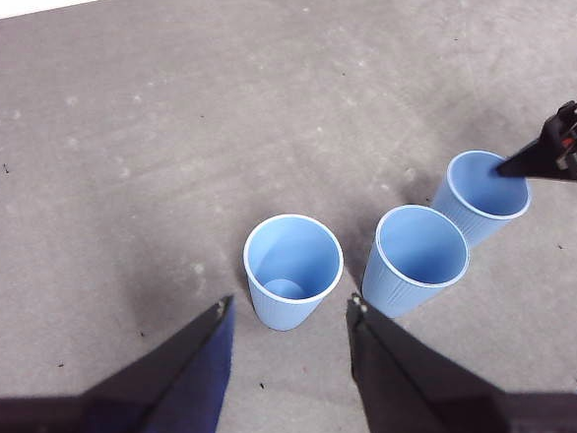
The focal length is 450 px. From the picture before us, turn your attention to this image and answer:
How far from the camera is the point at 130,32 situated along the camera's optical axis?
2.194 ft

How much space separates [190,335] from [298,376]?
34.6 centimetres

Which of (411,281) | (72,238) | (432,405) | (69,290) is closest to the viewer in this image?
(432,405)

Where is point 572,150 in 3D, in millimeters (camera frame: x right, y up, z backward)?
(241, 56, -380)

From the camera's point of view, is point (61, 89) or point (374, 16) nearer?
point (61, 89)

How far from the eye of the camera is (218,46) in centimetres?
67.5

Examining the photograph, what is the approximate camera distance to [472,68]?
28.13 inches

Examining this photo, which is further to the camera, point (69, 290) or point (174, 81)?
point (174, 81)

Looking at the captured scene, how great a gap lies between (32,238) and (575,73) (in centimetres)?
82.8

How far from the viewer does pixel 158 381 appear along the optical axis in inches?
3.29

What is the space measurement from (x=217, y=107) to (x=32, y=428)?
583mm

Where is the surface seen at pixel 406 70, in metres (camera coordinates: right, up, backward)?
(0.182, 0.226, -0.693)

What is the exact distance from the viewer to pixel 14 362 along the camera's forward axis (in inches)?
15.90

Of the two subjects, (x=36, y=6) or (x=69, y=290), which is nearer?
(x=69, y=290)

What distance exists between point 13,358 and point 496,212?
0.49 m

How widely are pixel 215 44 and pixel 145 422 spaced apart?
677 mm

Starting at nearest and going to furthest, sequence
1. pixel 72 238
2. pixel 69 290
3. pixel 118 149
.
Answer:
pixel 69 290 → pixel 72 238 → pixel 118 149

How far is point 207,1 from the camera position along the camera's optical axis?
0.73m

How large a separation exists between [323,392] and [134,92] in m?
0.45

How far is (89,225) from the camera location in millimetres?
487

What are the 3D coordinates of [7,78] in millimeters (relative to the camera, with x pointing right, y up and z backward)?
(-368, 181, -592)

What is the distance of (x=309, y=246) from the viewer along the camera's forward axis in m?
0.42

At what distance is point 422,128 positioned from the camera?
0.63 m
